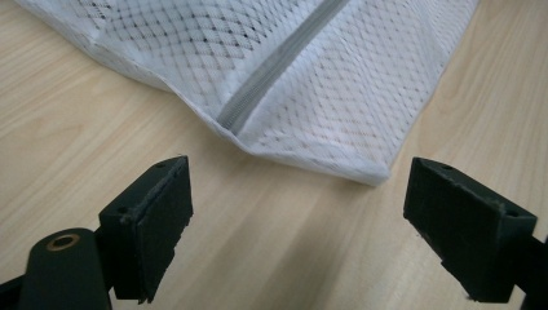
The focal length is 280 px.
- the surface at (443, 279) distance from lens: 13 cm.
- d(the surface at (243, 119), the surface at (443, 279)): 12 cm.
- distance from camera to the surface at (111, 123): 16 cm.
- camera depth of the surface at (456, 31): 21 cm.
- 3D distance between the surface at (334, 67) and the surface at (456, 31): 11 cm.
